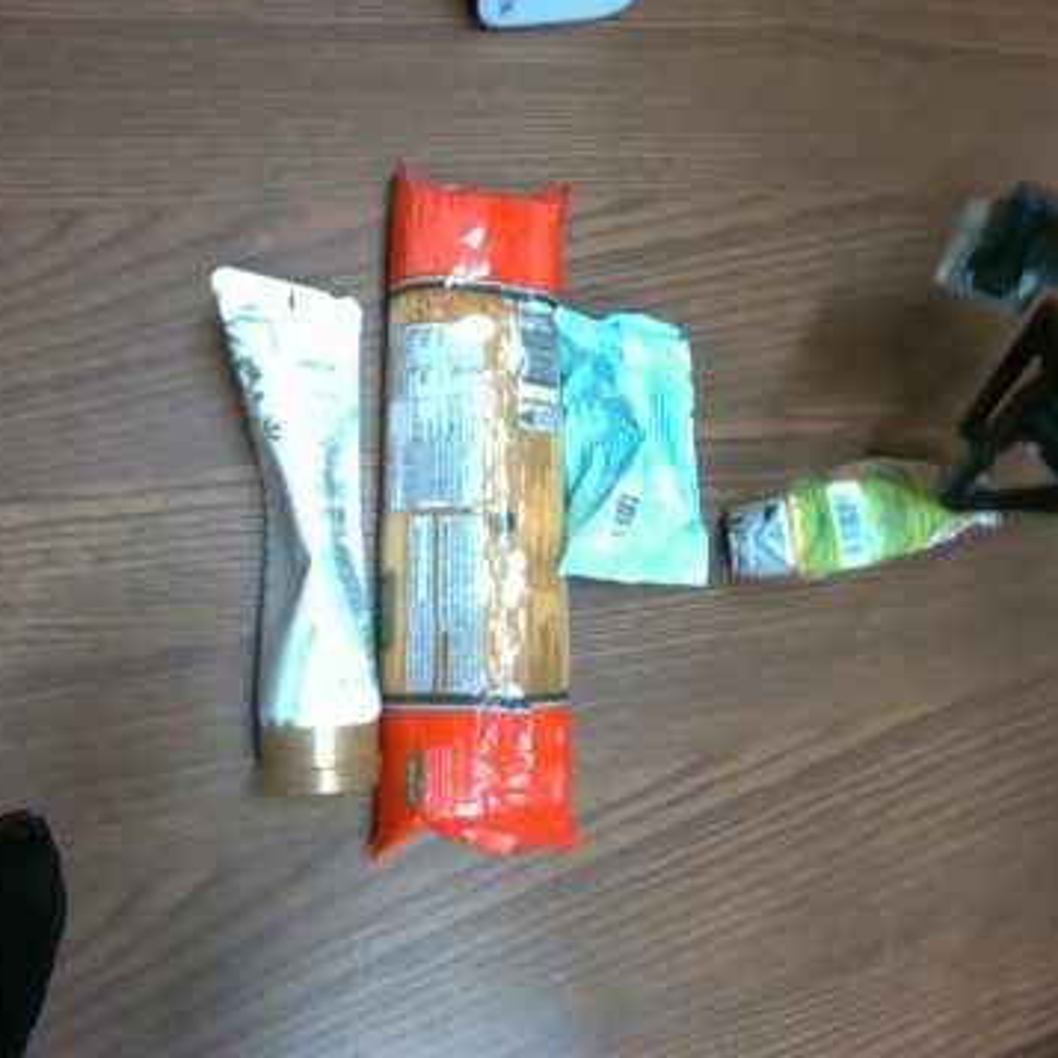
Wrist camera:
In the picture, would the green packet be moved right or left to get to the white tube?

left

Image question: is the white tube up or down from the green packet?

up

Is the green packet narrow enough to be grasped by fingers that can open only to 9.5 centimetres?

yes

